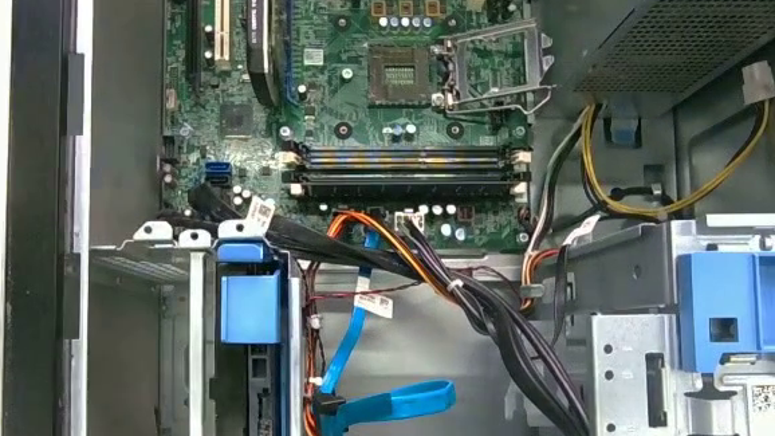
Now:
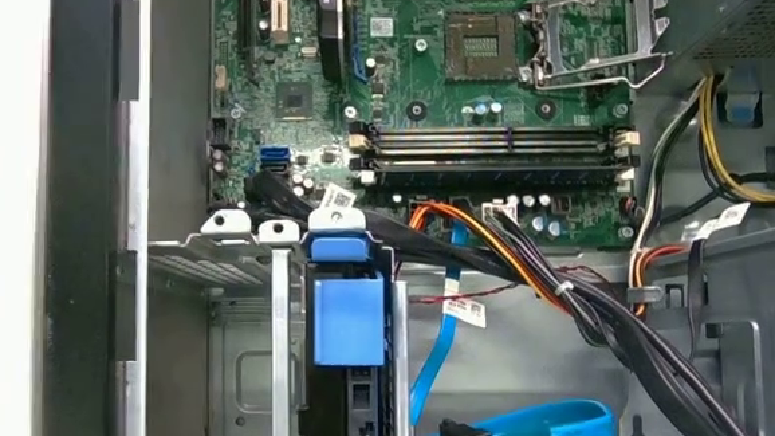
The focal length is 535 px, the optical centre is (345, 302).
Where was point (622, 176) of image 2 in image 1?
[515, 190]
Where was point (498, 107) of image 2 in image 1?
[412, 129]
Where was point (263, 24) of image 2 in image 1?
[208, 54]
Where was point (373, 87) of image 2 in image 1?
[305, 110]
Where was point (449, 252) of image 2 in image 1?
[360, 255]
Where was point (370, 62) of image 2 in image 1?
[302, 88]
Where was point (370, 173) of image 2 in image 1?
[298, 186]
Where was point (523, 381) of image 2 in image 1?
[436, 366]
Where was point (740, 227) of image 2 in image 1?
[593, 234]
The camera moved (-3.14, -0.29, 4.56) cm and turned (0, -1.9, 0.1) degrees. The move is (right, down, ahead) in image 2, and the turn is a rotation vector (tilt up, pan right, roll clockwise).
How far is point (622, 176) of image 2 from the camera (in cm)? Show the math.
In image 1: (515, 190)
Lens distortion: small
Without the rotation = (515, 190) rotated by (0, 1.9, -0.1) degrees = (535, 188)
Parallax in x = 535 - 622 = -87 px
Pixels from centre = 535 - 345 = 190 px
Depth = (focal length * move right - pixels from centre * move ahead) / parallax = (535 * (-3.14) - 190 * 4.56) / (-87) = (-1679.9 - 866.4) / (-87) = -2546.3 / (-87) = 29.3 cm
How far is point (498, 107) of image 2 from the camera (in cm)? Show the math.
In image 1: (412, 129)
Lens distortion: small
Without the rotation = (412, 129) rotated by (0, 1.9, -0.1) degrees = (430, 128)
Parallax in x = 430 - 498 = -68 px
Pixels from centre = 430 - 345 = 85 px
Depth = (focal length * move right - pixels from centre * move ahead) / parallax = (535 * (-3.14) - 85 * 4.56) / (-68) = (-1679.9 - 387.6) / (-68) = -2067.5 / (-68) = 30.4 cm
